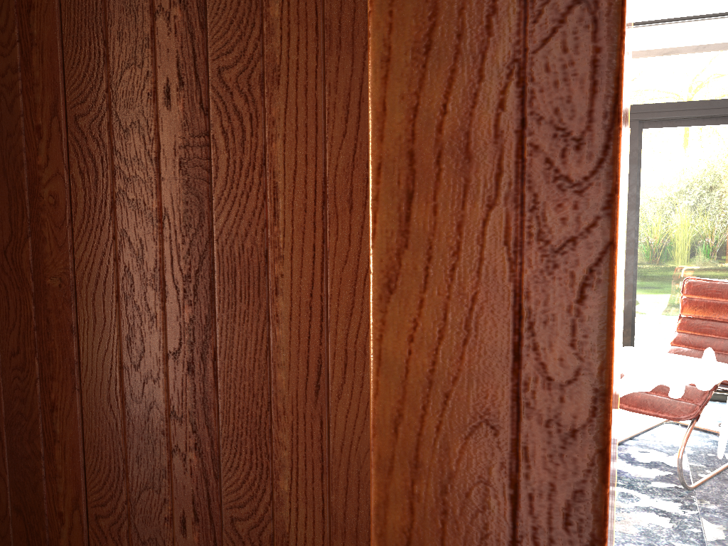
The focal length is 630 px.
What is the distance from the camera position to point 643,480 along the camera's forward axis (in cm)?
307

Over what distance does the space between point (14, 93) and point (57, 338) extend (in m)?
0.53

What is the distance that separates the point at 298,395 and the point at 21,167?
31.2 inches

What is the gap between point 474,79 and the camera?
0.38 metres

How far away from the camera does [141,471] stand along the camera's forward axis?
130 cm

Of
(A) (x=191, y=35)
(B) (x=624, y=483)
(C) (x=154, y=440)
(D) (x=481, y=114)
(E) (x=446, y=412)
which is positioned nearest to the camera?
(D) (x=481, y=114)

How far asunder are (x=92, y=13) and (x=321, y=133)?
562mm

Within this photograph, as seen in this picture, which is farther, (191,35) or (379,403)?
(191,35)

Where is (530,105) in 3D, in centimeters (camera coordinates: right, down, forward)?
(10, -10, 37)

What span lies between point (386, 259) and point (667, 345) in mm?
4599

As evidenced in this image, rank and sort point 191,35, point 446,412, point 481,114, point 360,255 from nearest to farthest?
point 481,114 < point 446,412 < point 360,255 < point 191,35

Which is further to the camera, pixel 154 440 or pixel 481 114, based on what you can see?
pixel 154 440

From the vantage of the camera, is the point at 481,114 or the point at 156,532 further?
the point at 156,532

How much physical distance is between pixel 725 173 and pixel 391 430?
4557mm

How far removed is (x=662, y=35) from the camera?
424 cm

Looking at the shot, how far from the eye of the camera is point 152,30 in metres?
1.19

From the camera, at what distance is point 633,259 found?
4.48m

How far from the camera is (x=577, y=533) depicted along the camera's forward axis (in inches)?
14.9

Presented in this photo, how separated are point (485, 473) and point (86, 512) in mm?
1265

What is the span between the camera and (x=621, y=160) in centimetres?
37

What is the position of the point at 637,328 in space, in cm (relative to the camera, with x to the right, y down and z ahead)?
(196, 39, 452)

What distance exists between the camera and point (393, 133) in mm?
401

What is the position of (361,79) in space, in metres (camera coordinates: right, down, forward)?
(0.00, -0.32, 1.03)
